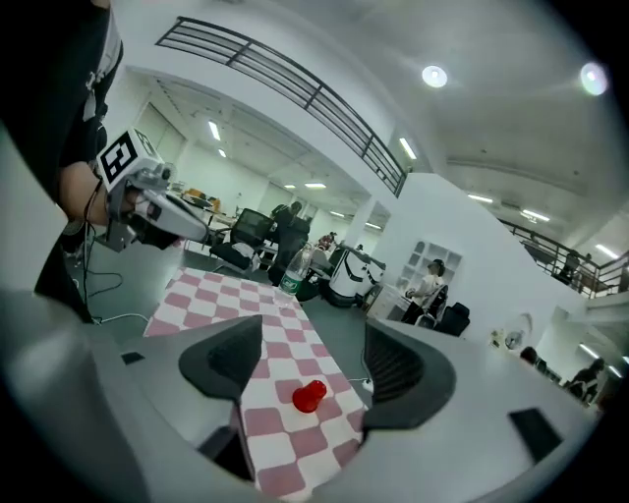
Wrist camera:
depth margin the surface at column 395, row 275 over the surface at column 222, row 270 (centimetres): 92
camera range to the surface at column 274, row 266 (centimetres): 161
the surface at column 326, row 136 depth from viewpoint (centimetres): 224
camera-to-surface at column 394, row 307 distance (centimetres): 239
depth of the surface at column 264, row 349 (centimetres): 40
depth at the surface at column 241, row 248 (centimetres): 183
